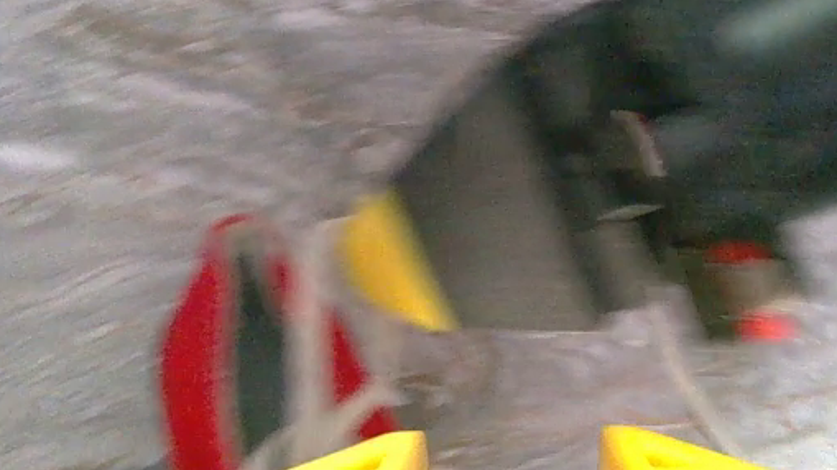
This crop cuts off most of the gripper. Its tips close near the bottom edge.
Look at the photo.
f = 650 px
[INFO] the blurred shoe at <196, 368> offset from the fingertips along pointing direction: 88 mm
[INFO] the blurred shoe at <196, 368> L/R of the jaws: left
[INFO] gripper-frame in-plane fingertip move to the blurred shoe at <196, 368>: left 95 mm, down 54 mm
